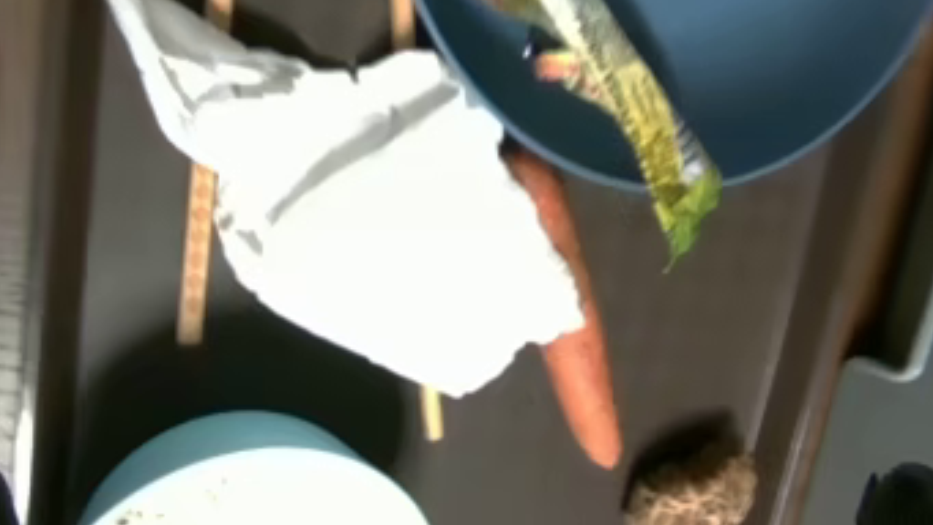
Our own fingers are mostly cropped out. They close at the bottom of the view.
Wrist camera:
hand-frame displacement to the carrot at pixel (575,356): right: 46 mm, down: 113 mm and forward: 183 mm
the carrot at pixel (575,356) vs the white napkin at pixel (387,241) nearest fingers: white napkin
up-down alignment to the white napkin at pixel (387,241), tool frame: down: 60 mm
